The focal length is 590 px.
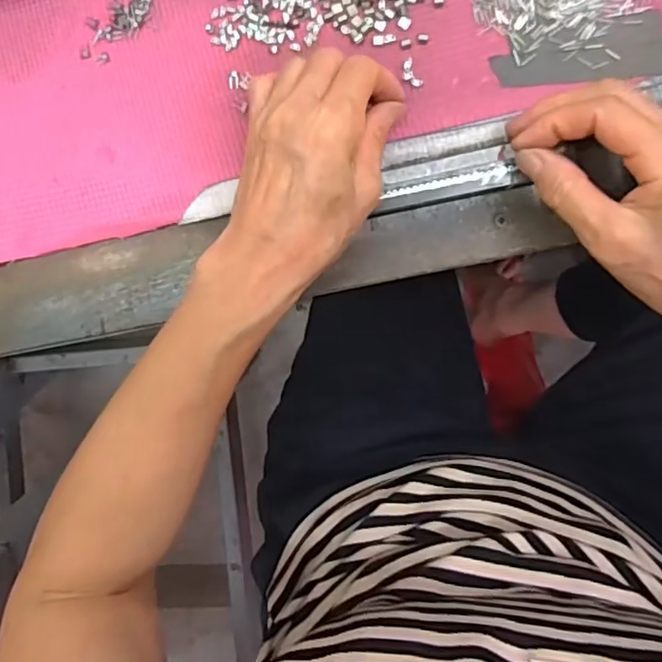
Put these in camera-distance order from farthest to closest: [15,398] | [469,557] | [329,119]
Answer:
[15,398]
[469,557]
[329,119]

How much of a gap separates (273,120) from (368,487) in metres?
0.292

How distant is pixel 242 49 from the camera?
33.2cm

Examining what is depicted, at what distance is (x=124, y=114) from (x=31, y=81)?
0.067m

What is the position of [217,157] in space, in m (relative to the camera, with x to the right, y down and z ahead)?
(-0.069, -0.106, 0.343)

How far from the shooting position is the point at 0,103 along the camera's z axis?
0.348m

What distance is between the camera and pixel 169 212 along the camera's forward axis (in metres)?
0.351

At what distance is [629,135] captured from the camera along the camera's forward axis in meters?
0.259

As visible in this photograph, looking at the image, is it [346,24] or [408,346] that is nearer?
[346,24]

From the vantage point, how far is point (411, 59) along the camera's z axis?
1.056 ft

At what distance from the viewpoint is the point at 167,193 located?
0.349 metres

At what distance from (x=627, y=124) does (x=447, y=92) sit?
0.101 metres

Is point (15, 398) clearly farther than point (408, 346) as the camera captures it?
Yes

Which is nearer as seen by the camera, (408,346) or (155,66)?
(155,66)

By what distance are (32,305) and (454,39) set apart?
1.025ft

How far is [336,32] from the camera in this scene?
32.4 centimetres

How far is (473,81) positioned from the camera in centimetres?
32.3

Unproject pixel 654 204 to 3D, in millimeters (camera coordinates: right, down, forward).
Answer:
(140, -57, 264)

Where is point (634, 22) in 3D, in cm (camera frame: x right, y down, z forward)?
(16.3, -16.8, 30.8)

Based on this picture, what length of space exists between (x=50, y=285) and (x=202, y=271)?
0.474 ft

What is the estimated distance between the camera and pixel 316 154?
263 millimetres

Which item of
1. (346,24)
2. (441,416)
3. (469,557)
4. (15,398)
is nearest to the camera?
(346,24)

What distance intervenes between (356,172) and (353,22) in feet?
0.343
